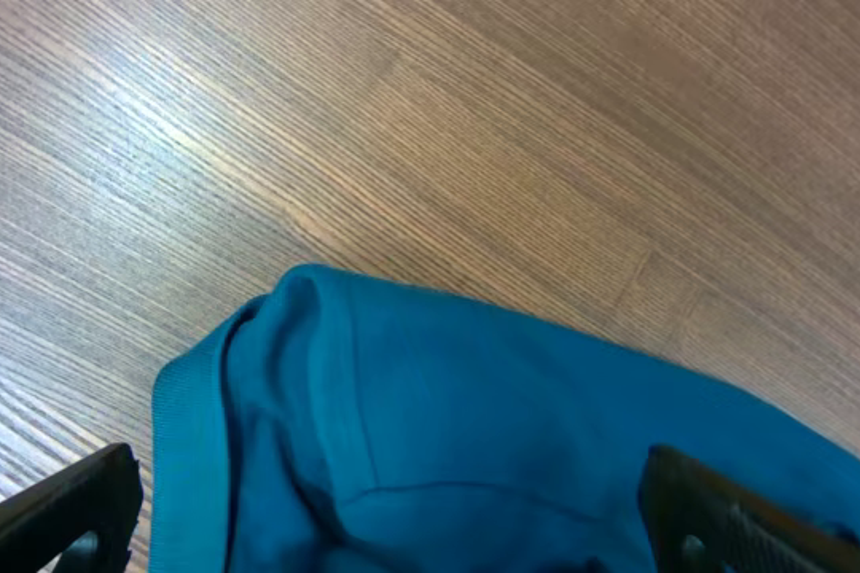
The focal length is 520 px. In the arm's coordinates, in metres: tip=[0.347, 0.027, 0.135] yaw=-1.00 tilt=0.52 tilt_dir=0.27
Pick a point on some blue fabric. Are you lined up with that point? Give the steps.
Blue fabric: pixel (402, 430)
Where the gripper would land: (338, 374)
Error right in the image ~ 0.030 m
Error up in the image ~ -0.026 m
Image right, in the arm's axes = (cos(yaw), sin(yaw)) = (cos(-1.00), sin(-1.00)) = (0.540, -0.841)
Image up, in the arm's axes = (-sin(yaw), cos(yaw)) = (0.841, 0.540)
Move = error right * image right + error up * image up = 0.030 * (0.540, -0.841) + (-0.026) * (0.841, 0.540) = (-0.006, -0.039) m
Goal = tip + move = (0.347, 0.027) + (-0.006, -0.039) = (0.341, -0.012) m
Distance to move = sqrt((-0.006)**2 + (-0.039)**2) = 0.039 m
Lined up (within 0.02 m)? 0.039 >= 0.02, so no
